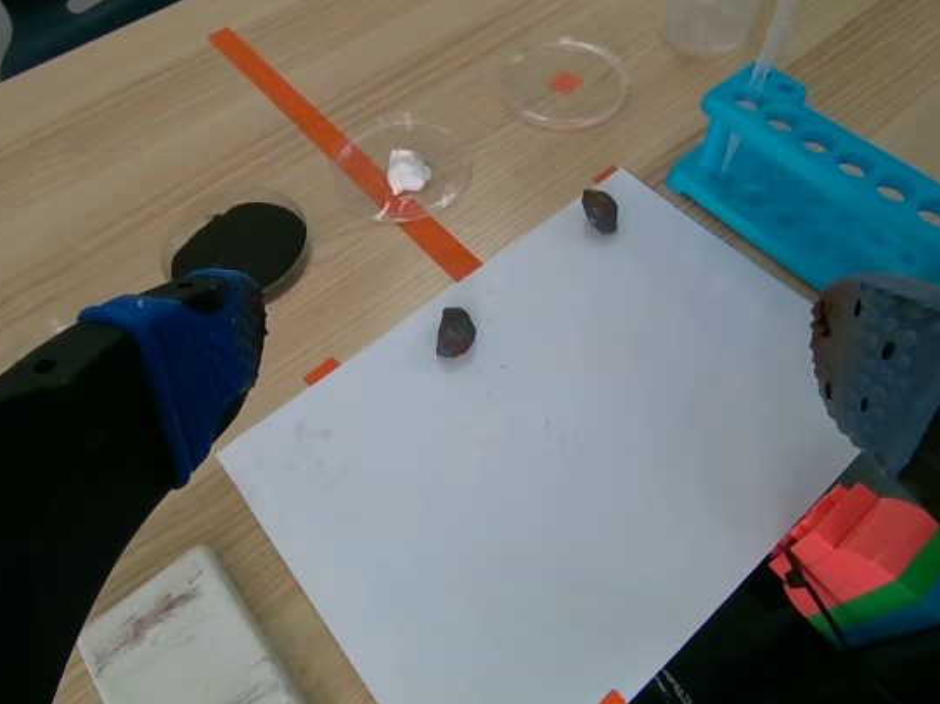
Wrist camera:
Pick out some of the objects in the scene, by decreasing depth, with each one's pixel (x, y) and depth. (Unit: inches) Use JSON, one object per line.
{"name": "clear petri dish", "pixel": [561, 82], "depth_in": 19.3}
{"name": "clear petri dish", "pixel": [359, 173], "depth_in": 17.7}
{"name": "white powder chunk", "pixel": [407, 172], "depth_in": 16.8}
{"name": "clear petri dish", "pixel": [262, 234], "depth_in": 16.5}
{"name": "orange tape strip", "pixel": [430, 236], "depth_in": 16.4}
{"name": "black powder", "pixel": [263, 241], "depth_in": 16.4}
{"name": "dark brown rock", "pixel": [599, 206], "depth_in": 15.7}
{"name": "dark brown rock", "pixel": [456, 329], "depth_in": 14.1}

